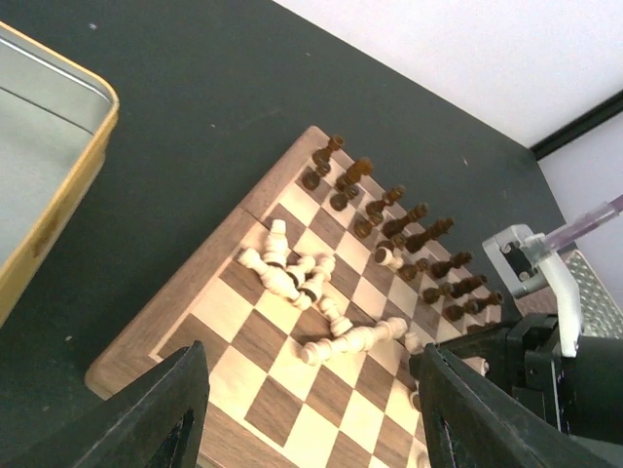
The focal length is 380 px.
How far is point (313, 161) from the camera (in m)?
0.351
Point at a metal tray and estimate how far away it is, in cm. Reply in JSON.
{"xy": [59, 107], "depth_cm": 24.5}
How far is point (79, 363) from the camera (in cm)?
20.5
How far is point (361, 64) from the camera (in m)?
0.552
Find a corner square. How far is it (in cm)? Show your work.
Position in the image: (274, 411)
Opposite edges: (263, 432), (286, 391)
Span in the image = sqrt((286 - 263)^2 + (432 - 391)^2) = 47 px
Physical span: about 2.7 cm
Distance from the camera = focal length * physical span / span in the image = 380 * 2.7 / 47 = 21.8 cm
